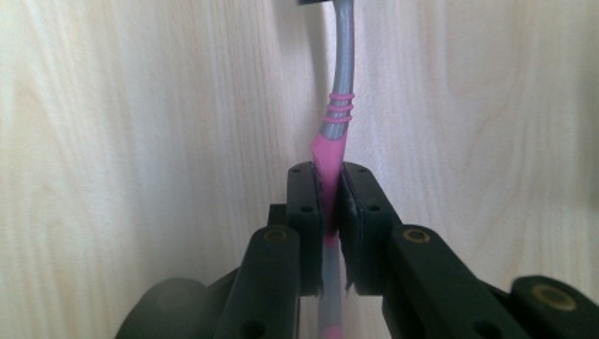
Input: Find the distance between point x=294, y=117 and the camera. (Unit: cm) Round it. Leave out the unit.
Output: 12
Input: Taking depth into account, what's the distance between point x=319, y=304 and point x=449, y=81? (Unit: cm) Round it. Leave out the unit.
Output: 10
Input: For this image, determine the depth of point x=449, y=81. (Unit: cm) Round it. Leave out the unit.
Output: 12
Input: I'm wondering how far point x=294, y=117 is from point x=512, y=16. (Unit: cm) Round it. Leave out the unit.
Output: 9
